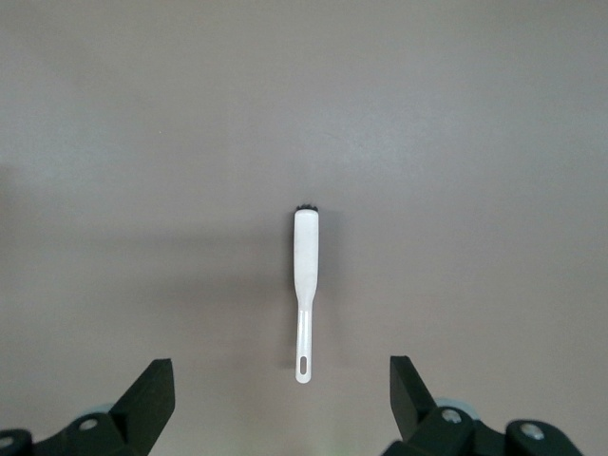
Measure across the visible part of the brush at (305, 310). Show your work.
True size ≈ 29.7 cm
Edges: (305, 208), (305, 383)
Apparent size = 383 - 208 = 175 px
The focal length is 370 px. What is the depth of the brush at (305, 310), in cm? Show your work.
Depth = focal length × true size / apparent size = 370 × 29.7 / 175 = 62.8 cm
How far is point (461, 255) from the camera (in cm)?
63.7
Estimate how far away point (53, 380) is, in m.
0.683
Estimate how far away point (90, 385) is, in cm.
68.4
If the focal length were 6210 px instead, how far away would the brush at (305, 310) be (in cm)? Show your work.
Depth = focal length × true size / apparent size = 6210 × 29.7 / 175 = 1053.9 cm
